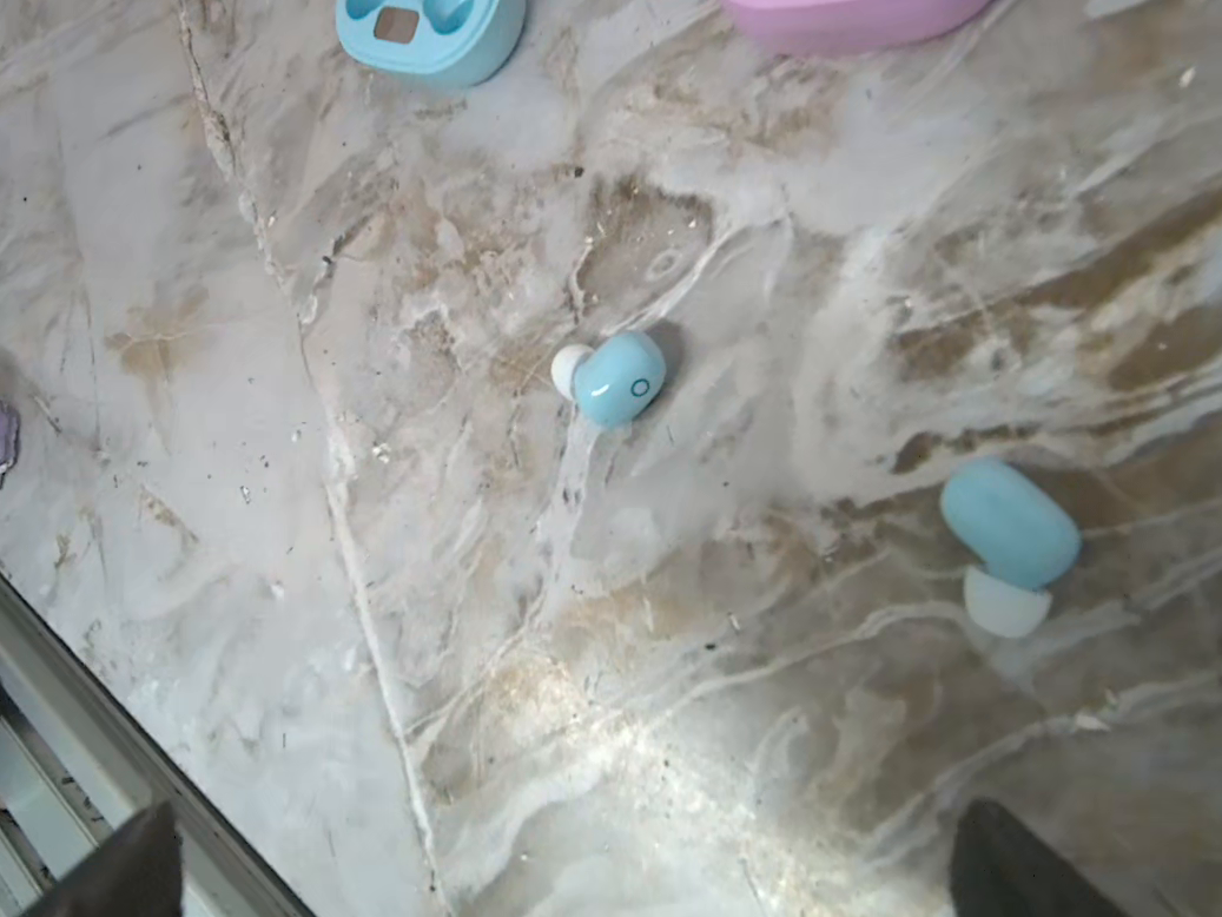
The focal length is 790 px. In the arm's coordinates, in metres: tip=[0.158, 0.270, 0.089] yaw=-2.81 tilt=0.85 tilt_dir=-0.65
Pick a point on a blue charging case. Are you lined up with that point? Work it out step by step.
Blue charging case: pixel (431, 7)
Spot straight below the gripper: (759, 736)
Error right in the image: about -0.071 m
Error up in the image: about 0.164 m
Image right, in the arm's axes = (cos(yaw), sin(yaw)) = (cos(-2.81), sin(-2.81)) = (-0.946, -0.326)
Image up, in the arm's axes = (-sin(yaw), cos(yaw)) = (0.326, -0.946)
Move = error right * image right + error up * image up = -0.071 * (-0.946, -0.326) + 0.164 * (0.326, -0.946) = (0.121, -0.132) m
New position = tip + move = (0.158, 0.270) + (0.121, -0.132) = (0.279, 0.138) m
Length of the move = sqrt(0.121^2 + (-0.132)^2) = 0.179 m
Lined up (within 0.02 m)? 0.179 >= 0.02, so no
